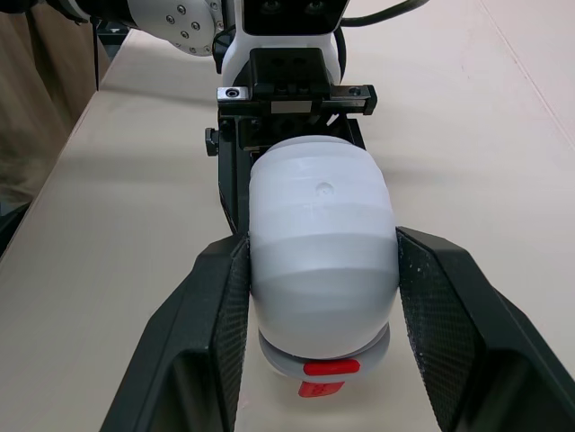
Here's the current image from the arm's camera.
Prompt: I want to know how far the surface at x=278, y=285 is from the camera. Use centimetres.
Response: 8.6cm

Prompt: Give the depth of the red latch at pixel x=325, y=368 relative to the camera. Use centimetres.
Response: 9.4cm

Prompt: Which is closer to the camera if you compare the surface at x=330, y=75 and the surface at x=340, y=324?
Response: the surface at x=340, y=324

